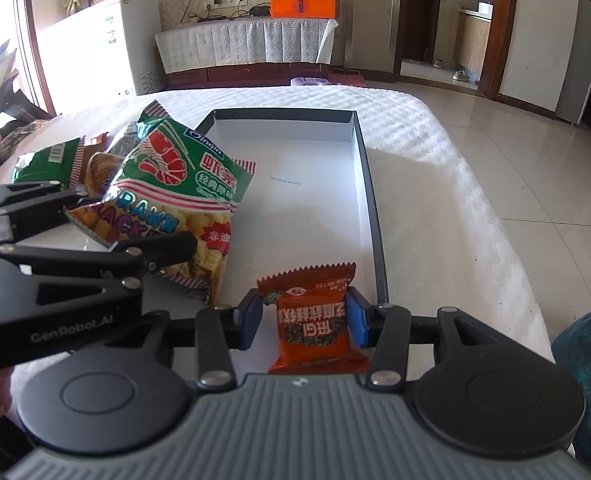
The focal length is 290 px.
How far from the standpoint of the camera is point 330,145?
30.9 cm

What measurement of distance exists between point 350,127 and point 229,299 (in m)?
0.231

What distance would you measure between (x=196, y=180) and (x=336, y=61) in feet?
6.965

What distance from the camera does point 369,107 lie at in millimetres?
409

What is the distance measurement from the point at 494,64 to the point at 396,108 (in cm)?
236.5

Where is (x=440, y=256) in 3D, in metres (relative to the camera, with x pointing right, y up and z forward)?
(0.111, -0.013, 0.205)

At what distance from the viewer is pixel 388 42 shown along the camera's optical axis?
1697mm

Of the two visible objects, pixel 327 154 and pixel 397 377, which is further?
pixel 327 154

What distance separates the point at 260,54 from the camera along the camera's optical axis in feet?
5.061

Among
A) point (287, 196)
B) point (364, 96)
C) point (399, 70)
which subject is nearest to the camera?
point (287, 196)

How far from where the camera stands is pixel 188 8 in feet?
5.165

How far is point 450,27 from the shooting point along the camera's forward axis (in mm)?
2246

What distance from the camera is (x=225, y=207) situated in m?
0.172

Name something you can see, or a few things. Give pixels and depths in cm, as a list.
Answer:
- quilted white cover (434, 187): 26.4 cm
- shallow rectangular tray (369, 203): 20.1 cm
- small orange packet (315, 324): 12.1 cm

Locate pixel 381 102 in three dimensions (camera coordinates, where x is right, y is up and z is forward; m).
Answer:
(0.141, 0.225, 0.426)

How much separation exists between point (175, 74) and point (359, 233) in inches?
80.78

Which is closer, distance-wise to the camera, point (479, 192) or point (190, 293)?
point (190, 293)

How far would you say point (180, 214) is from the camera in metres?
0.149
